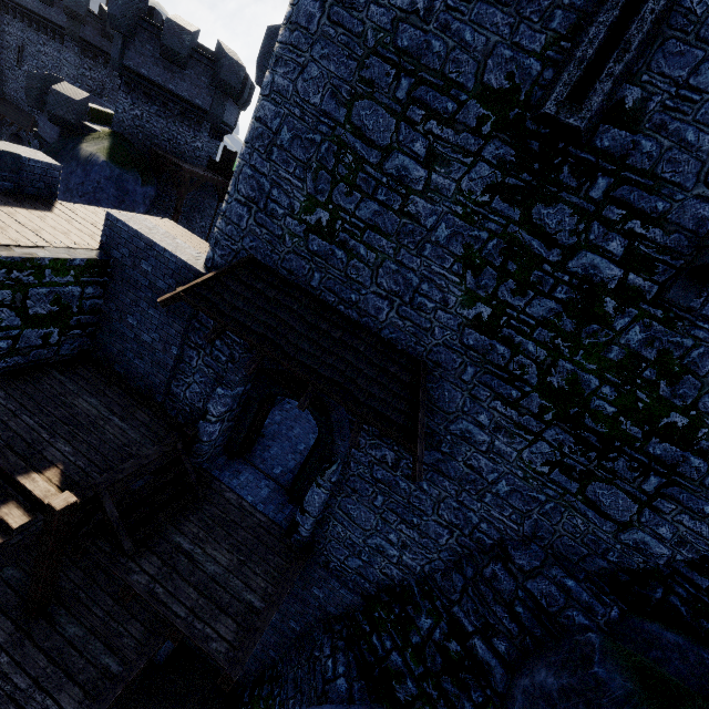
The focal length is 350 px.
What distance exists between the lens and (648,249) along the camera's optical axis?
211 inches

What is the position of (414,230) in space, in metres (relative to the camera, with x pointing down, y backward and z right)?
(-2.22, -6.38, 1.09)

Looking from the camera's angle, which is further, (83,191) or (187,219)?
(187,219)

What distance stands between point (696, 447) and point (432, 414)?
13.7 ft

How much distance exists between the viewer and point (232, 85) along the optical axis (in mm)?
20812

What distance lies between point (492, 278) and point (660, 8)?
3.92m

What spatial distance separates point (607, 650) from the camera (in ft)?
17.4

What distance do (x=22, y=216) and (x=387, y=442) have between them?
9.96 m

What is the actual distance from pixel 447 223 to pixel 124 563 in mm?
8596

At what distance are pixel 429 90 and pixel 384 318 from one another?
3853 mm

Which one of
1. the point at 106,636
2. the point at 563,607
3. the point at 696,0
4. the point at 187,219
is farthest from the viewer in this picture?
the point at 187,219

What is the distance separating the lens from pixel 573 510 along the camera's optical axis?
6562 millimetres

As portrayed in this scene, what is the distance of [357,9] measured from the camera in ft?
19.4

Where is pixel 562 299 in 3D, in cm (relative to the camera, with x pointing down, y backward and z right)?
(-91, -587, 344)

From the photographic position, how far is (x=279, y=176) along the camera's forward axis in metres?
6.97

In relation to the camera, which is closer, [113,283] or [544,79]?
[544,79]

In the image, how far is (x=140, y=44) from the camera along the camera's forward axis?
63.8 feet

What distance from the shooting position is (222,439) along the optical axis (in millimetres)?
9586

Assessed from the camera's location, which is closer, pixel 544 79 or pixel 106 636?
pixel 544 79

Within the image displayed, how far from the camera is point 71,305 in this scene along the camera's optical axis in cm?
841

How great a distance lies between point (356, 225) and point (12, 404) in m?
7.98

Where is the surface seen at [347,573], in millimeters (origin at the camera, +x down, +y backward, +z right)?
(5318, -8617, -175)

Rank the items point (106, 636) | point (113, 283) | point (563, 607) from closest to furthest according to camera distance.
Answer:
point (563, 607)
point (106, 636)
point (113, 283)
